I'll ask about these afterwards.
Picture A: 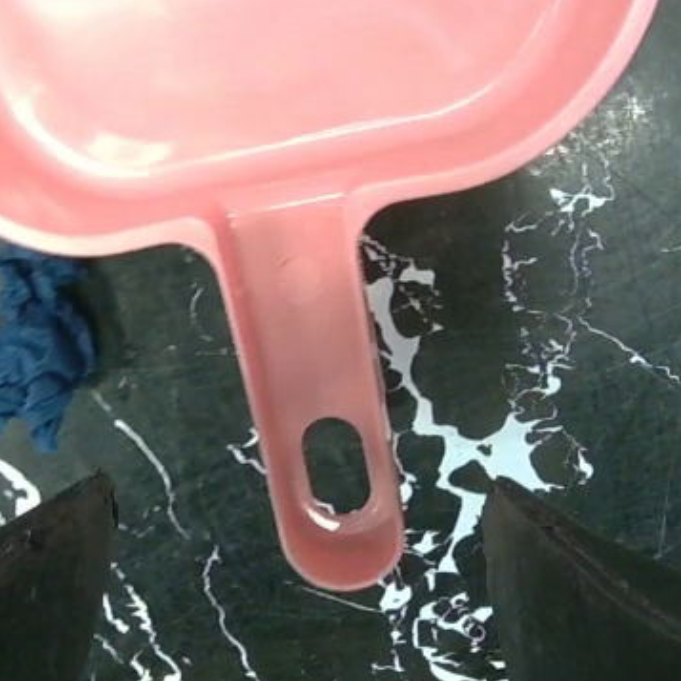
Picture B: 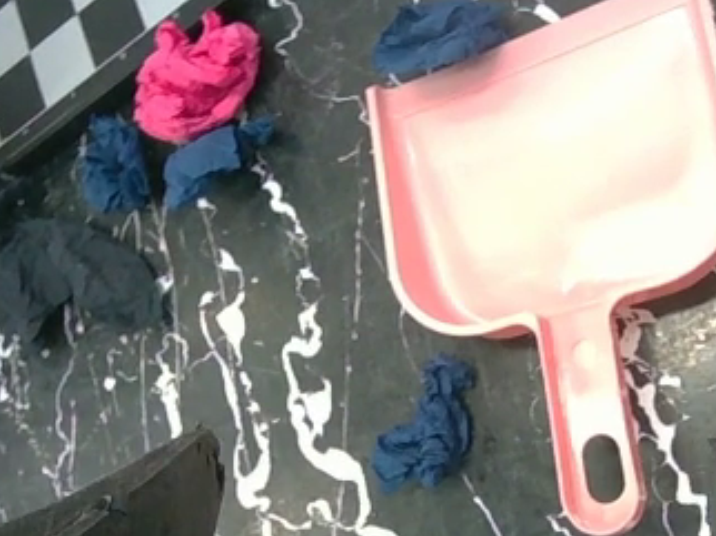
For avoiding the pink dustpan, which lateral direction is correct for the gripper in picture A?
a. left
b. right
b.
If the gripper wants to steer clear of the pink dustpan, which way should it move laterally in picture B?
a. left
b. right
a.
